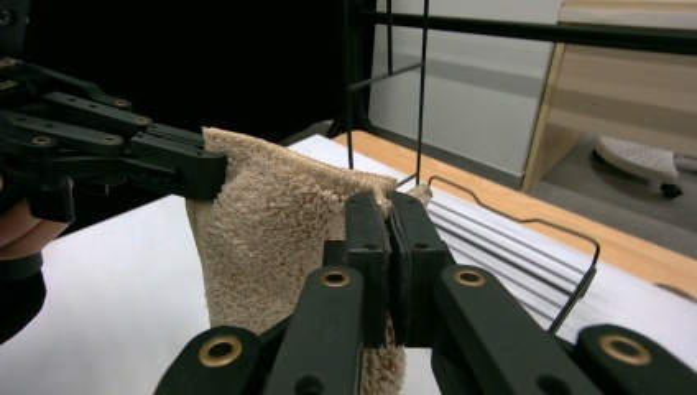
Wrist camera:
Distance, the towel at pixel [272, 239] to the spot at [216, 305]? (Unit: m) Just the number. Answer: 0.05
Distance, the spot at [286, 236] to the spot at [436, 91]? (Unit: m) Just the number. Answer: 1.60
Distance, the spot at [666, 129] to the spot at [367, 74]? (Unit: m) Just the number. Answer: 1.07
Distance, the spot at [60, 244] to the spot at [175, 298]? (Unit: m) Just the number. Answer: 0.21
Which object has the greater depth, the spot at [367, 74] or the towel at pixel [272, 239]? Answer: spot at [367, 74]
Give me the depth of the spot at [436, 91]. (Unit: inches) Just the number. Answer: 64
